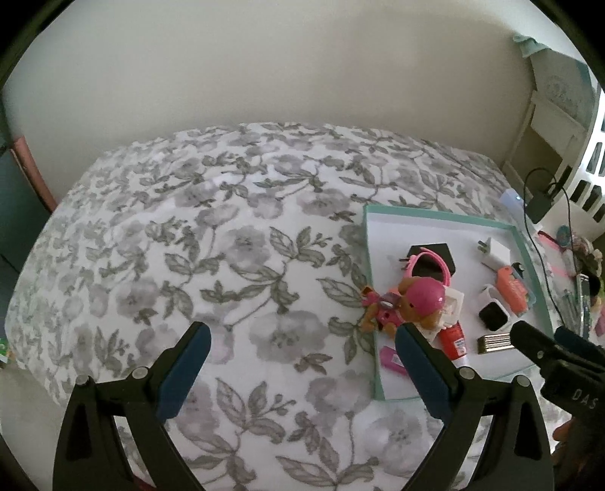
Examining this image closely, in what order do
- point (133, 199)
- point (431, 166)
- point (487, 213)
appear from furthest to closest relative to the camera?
point (431, 166), point (133, 199), point (487, 213)

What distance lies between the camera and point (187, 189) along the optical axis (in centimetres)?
34.3

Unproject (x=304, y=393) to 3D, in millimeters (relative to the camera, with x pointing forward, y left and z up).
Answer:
(195, -2, -127)

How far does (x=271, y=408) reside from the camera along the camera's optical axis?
0.186m

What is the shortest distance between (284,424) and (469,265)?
0.303 meters

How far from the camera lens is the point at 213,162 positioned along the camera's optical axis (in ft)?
1.332

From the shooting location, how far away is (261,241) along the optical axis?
0.294 metres

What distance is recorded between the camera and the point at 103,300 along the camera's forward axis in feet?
0.796

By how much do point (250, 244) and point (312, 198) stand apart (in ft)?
0.387

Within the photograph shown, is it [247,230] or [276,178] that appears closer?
[247,230]

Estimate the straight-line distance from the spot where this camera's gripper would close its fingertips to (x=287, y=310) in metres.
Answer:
0.115

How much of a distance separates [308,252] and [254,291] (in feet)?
0.269

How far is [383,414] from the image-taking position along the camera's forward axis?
0.178 m

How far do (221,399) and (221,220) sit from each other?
23.5cm

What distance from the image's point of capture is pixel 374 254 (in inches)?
10.93

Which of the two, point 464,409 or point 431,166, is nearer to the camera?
point 464,409

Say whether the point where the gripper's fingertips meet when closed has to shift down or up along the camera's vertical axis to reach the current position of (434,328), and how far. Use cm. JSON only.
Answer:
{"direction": "down", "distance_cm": 2.1}

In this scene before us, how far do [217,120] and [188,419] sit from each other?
25.58 inches

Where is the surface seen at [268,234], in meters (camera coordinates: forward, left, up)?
(0.300, 0.044, 0.032)

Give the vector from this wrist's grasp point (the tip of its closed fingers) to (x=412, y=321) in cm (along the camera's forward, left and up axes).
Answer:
(3.8, -8.9, -1.5)

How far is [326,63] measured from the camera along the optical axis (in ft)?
1.293

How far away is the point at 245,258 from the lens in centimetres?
28.0

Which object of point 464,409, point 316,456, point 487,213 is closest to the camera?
point 464,409

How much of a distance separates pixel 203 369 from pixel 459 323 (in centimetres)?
27.6

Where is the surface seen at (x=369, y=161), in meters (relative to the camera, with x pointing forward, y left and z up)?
(0.394, -0.127, 0.183)

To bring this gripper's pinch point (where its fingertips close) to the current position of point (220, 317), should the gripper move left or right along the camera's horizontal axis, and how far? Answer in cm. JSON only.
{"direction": "left", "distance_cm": 8.9}

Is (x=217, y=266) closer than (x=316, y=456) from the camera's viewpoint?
No
